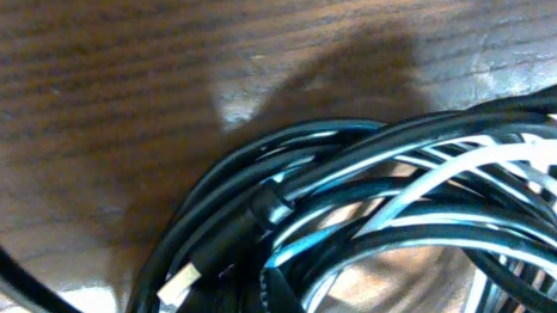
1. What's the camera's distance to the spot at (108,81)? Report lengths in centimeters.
Around 7.0 cm.
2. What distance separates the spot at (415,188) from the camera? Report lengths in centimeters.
8.6 cm, roughly.
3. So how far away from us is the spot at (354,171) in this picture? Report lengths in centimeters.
8.2 cm or so.
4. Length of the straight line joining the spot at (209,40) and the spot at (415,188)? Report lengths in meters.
That's roughly 0.053 m.
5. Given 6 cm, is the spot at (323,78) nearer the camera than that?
no
